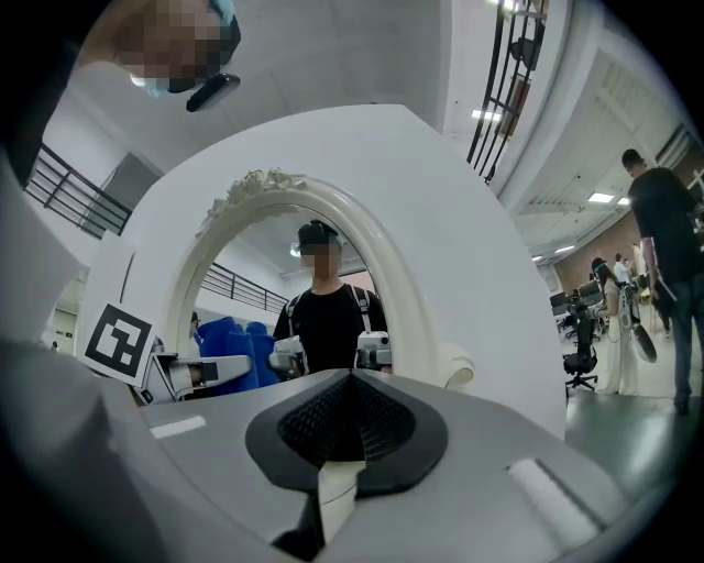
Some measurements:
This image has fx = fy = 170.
Relative to the camera, the point at (380, 262) sits at a depth of 7.6 in.
In the real scene, the point at (472, 191) and the point at (441, 155) are separated by 5.5 in, point to point.
The real-world distance between the point at (255, 184) and the point at (388, 133) is approximately 15.4 in.
Taking depth into account, the point at (376, 386) and the point at (380, 262) are 5.5 in apart.
The point at (388, 133) is at a depth of 14.8 in.
The distance from the camera to the point at (376, 386) is 3.2 in.
Of the pair the point at (213, 341) and the point at (441, 155), the one farther out is the point at (441, 155).
The point at (472, 191) appears at a camera distance of 10.3 in.
